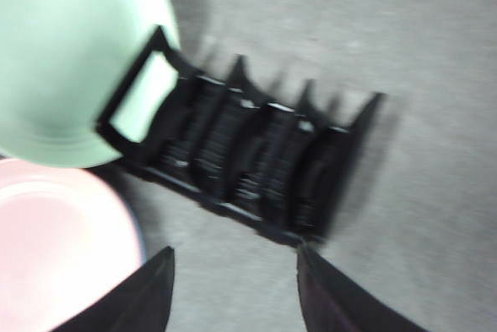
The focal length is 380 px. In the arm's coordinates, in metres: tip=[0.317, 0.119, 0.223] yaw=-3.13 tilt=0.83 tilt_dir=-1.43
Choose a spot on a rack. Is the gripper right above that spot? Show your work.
Rack: at (244, 164)
Spot straight below the gripper: (267, 312)
Error right in the image ≈ -0.015 m
Error up in the image ≈ 0.116 m
Image right, in the arm's axes = (cos(yaw), sin(yaw)) = (cos(-3.13), sin(-3.13)) = (-1.000, -0.012)
Image up, in the arm's axes = (-sin(yaw), cos(yaw)) = (0.012, -1.000)
Move = error right · image right + error up · image up = -0.015 · (-1.000, -0.012) + 0.116 · (0.012, -1.000) = (0.016, -0.116) m
Target = tip + move = (0.317, 0.119) + (0.016, -0.116) = (0.333, 0.003) m
Length of the move = √(0.016² + (-0.116)²) = 0.117 m
Lined up (within 0.02 m)? 0.117 ≥ 0.02, so no
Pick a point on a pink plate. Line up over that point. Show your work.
Pink plate: at (34, 253)
Spot straight below the gripper: (267, 312)
Error right in the image ≈ -0.196 m
Error up in the image ≈ 0.046 m
Image right, in the arm's axes = (cos(yaw), sin(yaw)) = (cos(-3.13), sin(-3.13)) = (-1.000, -0.012)
Image up, in the arm's axes = (-sin(yaw), cos(yaw)) = (0.012, -1.000)
Move = error right · image right + error up · image up = -0.196 · (-1.000, -0.012) + 0.046 · (0.012, -1.000) = (0.197, -0.044) m
Target = tip + move = (0.317, 0.119) + (0.197, -0.044) = (0.514, 0.075) m
Length of the move = √(0.197² + (-0.044)²) = 0.202 m
Lined up to begin with (within 0.02 m)? 0.202 ≥ 0.02, so no
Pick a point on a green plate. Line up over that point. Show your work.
Green plate: at (51, 59)
Spot straight below the gripper: (267, 312)
Error right in the image ≈ -0.156 m
Error up in the image ≈ 0.175 m
Image right, in the arm's axes = (cos(yaw), sin(yaw)) = (cos(-3.13), sin(-3.13)) = (-1.000, -0.012)
Image up, in the arm's axes = (-sin(yaw), cos(yaw)) = (0.012, -1.000)
Move = error right · image right + error up · image up = -0.156 · (-1.000, -0.012) + 0.175 · (0.012, -1.000) = (0.158, -0.173) m
Target = tip + move = (0.317, 0.119) + (0.158, -0.173) = (0.475, -0.054) m
Length of the move = √(0.158² + (-0.173)²) = 0.234 m
Lined up to begin with (within 0.02 m)? 0.234 ≥ 0.02, so no
